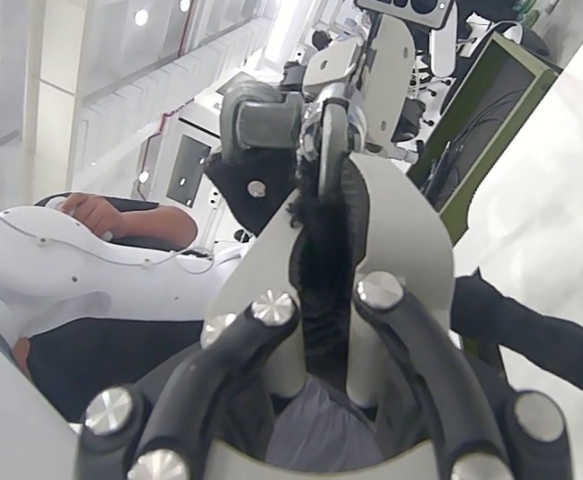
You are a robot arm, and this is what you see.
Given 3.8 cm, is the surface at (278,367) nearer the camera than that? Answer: Nope
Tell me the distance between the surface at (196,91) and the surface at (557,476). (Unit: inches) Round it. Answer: 243 in
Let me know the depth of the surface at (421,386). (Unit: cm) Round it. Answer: 7 cm
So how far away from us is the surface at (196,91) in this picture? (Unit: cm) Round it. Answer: 574 cm
